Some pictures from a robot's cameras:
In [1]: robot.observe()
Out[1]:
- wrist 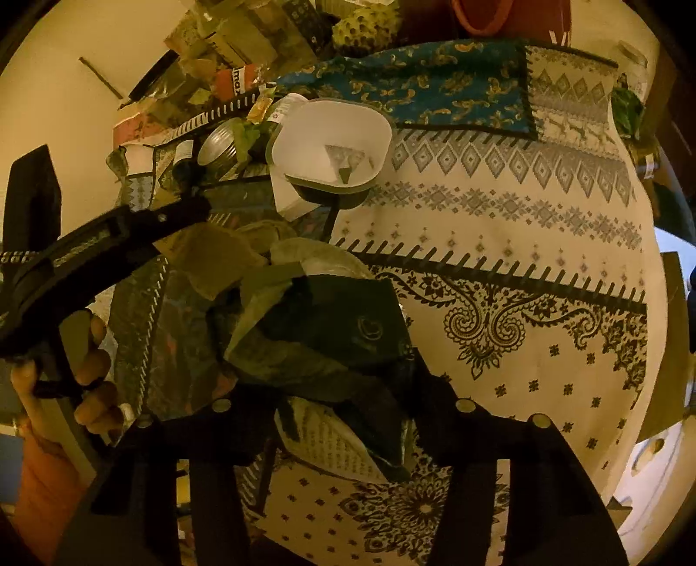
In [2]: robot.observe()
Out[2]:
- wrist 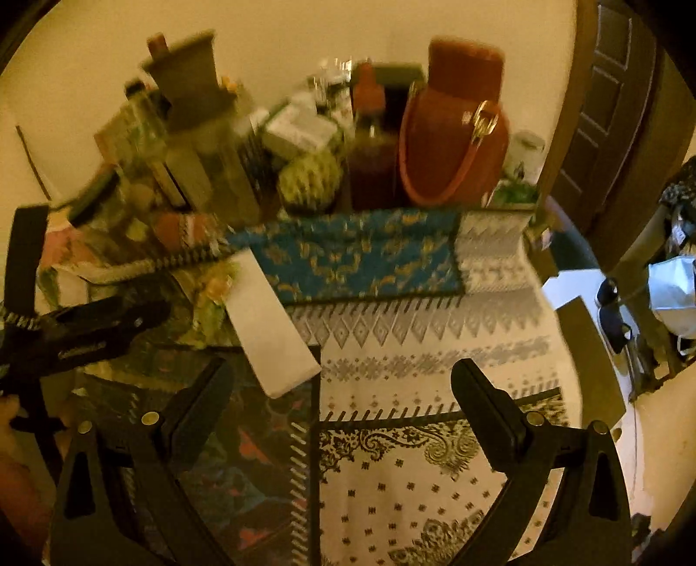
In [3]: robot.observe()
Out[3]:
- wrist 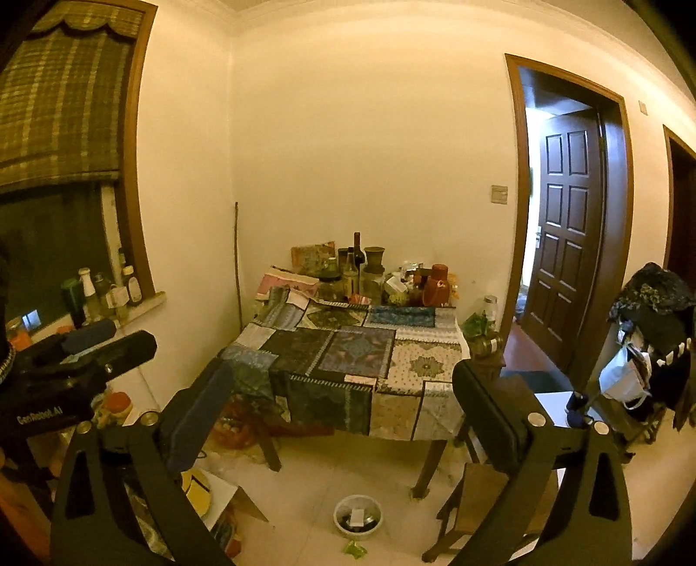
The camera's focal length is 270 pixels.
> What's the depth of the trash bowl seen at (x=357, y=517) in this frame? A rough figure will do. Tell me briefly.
It's about 771 millimeters away.
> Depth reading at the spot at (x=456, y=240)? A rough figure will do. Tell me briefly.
It's about 1170 millimeters away.
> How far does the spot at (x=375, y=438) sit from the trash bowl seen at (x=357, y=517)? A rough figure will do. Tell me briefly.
Best guess: 474 millimeters.
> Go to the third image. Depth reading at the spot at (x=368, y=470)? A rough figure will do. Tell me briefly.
The spot at (x=368, y=470) sits about 1030 millimeters away.
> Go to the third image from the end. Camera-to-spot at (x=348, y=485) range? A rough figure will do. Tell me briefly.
Around 131 millimeters.
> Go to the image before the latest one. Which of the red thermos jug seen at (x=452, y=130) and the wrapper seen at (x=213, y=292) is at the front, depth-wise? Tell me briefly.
The red thermos jug.
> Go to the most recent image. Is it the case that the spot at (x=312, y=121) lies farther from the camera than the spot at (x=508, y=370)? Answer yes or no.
no
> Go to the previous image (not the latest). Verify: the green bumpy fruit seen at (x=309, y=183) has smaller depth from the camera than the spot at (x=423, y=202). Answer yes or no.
no
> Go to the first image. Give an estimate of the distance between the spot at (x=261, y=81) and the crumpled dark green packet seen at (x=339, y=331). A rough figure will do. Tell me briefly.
Estimated: 280 millimeters.
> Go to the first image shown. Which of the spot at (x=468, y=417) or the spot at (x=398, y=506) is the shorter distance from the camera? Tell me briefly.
The spot at (x=468, y=417) is nearer the lens.
